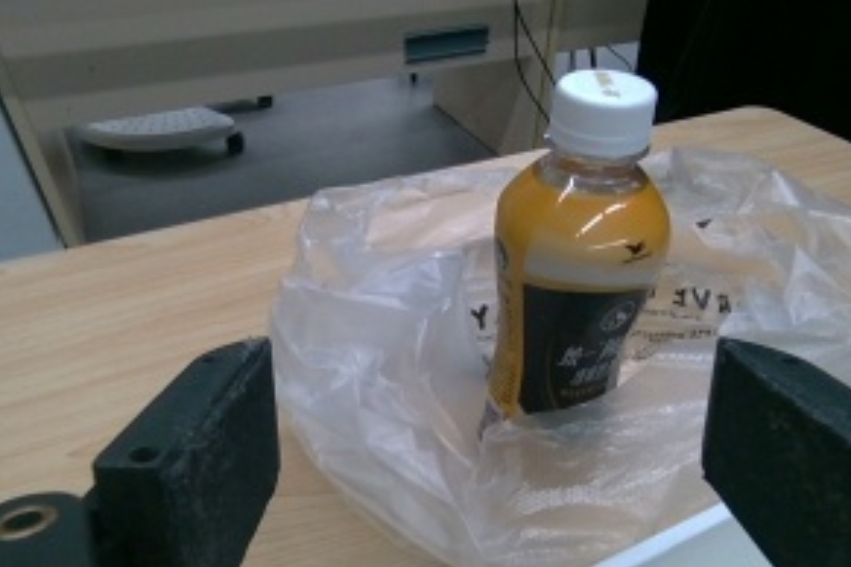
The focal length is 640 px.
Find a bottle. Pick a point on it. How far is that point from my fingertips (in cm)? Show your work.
Where the fingertips would meet: at (478, 384), depth ≈ 11.4 cm
Bottle: at (580, 244), depth ≈ 19.2 cm
Forward = object depth - fingertip depth = 19.2 - 11.4 = 7.8 cm
Right of the fingertips ≈ 3.7 cm
Down from the fingertips ≈ -3.7 cm
Total distance = √(forward² + right² + down²) = √(7.8² + 3.7² + (-3.7)²) = 9.4 cm
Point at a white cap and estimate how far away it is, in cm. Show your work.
Location: (603, 100)
Edge pixels: (555, 105), (650, 121)
Apparent span = √((650 - 555)² + (121 - 105)²) = 96 px
Real span ≈ 2.7 cm
Distance from the camera = focal length · real span / apparent span = 640 · 2.7 / 96 = 18.0 cm
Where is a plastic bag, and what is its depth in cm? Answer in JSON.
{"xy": [799, 276], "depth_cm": 32.1}
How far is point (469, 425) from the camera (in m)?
0.222
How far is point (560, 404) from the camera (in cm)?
24.1
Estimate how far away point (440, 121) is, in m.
2.003
